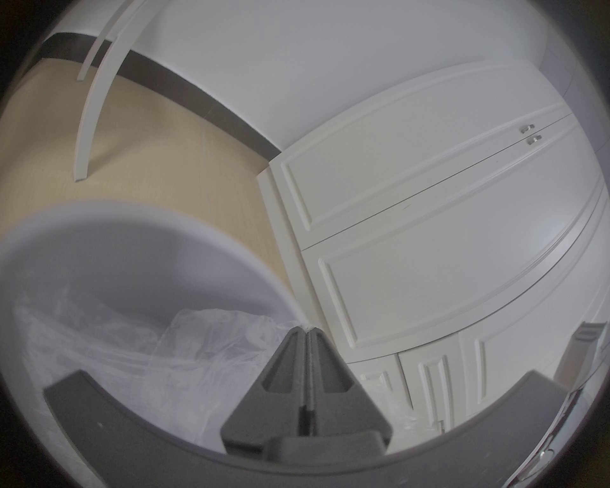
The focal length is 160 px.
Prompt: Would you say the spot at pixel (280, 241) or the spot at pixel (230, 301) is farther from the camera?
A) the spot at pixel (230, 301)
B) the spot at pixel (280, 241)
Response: B)

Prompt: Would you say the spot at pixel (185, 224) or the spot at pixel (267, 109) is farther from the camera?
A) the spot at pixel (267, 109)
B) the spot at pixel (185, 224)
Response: A)

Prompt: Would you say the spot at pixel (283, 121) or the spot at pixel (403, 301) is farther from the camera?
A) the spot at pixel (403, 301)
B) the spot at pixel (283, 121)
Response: B)

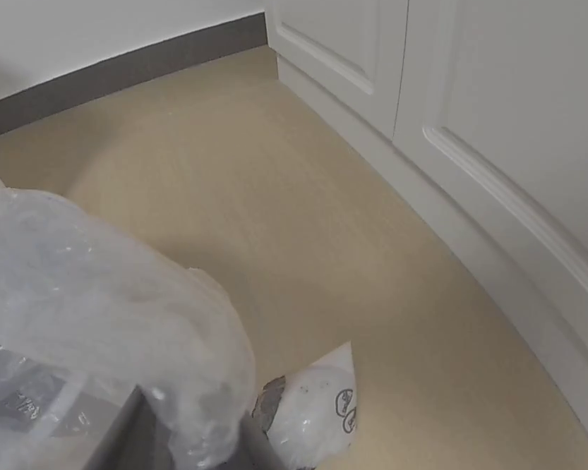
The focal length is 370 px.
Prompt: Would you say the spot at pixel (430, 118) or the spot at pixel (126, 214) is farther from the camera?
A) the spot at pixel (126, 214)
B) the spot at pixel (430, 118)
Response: A)

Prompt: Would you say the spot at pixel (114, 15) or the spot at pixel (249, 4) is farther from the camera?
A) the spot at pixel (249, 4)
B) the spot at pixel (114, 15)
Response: A)

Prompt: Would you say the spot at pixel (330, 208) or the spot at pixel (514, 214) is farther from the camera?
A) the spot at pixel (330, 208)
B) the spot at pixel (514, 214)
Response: A)

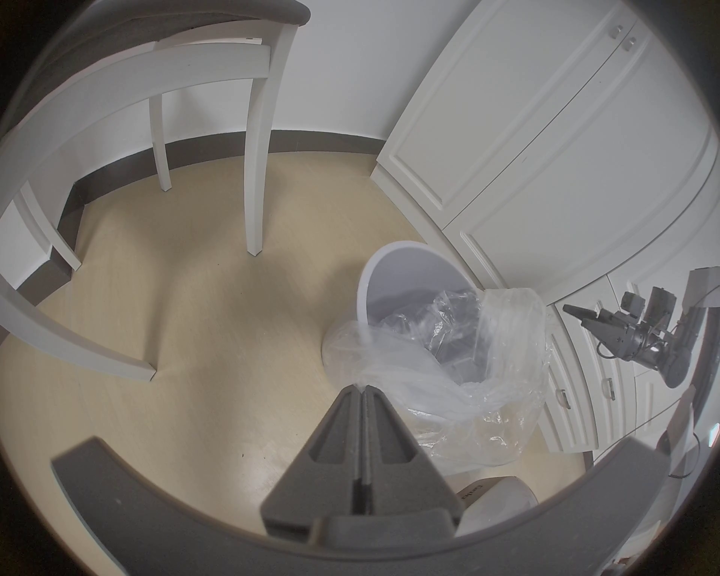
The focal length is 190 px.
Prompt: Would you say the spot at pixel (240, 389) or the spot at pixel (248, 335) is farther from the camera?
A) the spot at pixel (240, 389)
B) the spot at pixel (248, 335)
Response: B)

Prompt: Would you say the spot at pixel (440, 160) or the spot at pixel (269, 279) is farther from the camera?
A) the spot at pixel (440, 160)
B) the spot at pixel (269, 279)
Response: A)

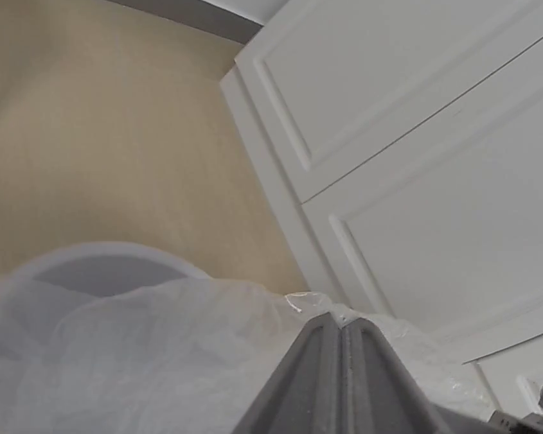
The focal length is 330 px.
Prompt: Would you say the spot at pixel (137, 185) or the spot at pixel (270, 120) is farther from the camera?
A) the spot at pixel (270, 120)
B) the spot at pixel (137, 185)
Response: A)

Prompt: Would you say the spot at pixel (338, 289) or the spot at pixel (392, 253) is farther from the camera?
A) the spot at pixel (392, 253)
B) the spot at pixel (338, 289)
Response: B)

